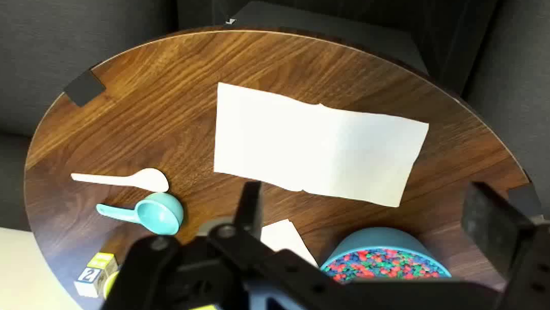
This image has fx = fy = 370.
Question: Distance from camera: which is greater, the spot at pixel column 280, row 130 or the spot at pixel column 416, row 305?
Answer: The spot at pixel column 280, row 130 sits farther back.

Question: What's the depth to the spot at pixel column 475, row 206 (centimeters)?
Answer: Its depth is about 14.6 cm.

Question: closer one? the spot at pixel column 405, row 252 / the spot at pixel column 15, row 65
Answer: I'd say the spot at pixel column 405, row 252.

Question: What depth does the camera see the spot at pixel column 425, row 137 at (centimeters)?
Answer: Somewhere near 40.1 cm.

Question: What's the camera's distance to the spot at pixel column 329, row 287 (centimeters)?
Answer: 8.4 cm.

